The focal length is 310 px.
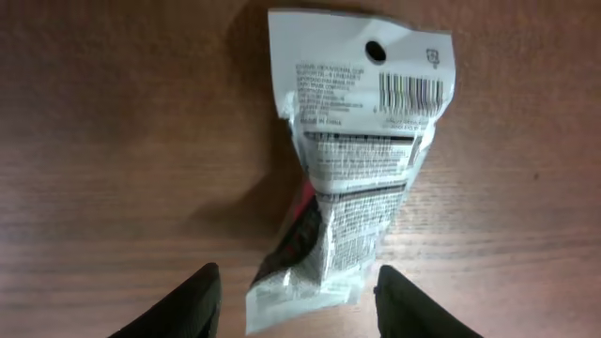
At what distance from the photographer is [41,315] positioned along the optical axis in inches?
5.82

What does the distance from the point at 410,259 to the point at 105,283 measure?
6.38 inches

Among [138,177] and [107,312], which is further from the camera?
[107,312]

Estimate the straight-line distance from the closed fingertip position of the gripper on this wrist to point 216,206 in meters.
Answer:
0.063

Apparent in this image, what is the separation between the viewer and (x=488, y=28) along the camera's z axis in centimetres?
13.3

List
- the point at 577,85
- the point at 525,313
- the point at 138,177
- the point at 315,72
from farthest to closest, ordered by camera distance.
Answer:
the point at 525,313 → the point at 577,85 → the point at 138,177 → the point at 315,72

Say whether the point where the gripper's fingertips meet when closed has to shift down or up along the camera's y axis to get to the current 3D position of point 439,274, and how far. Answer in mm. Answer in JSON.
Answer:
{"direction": "down", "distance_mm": 30}

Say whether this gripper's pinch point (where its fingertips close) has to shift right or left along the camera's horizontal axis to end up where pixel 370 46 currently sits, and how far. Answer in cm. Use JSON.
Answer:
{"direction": "right", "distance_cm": 2.6}

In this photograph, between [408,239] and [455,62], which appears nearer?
[455,62]

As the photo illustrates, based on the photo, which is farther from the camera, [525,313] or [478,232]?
[525,313]

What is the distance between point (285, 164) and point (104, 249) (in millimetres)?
93

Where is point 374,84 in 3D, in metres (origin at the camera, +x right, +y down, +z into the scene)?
(0.026, -0.028, 0.103)

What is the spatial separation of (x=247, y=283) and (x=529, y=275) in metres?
0.185

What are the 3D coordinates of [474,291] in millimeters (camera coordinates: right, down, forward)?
(115, 81, 197)

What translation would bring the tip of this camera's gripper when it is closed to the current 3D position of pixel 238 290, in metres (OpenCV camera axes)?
(-0.031, 0.031, 0.068)

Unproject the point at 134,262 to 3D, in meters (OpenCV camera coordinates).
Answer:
(-0.079, 0.046, 0.146)

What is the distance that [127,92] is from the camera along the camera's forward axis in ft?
0.386

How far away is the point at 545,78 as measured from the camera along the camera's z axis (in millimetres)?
147

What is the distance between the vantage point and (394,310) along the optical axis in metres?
0.077

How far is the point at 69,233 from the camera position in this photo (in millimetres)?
135

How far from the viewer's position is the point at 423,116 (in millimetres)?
109

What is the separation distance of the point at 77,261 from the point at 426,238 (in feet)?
0.586

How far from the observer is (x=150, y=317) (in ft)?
0.201

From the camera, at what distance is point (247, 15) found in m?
0.115

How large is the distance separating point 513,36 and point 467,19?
26 mm

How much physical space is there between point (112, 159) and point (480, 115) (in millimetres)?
170

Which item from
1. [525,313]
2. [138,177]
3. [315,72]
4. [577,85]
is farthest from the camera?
[525,313]
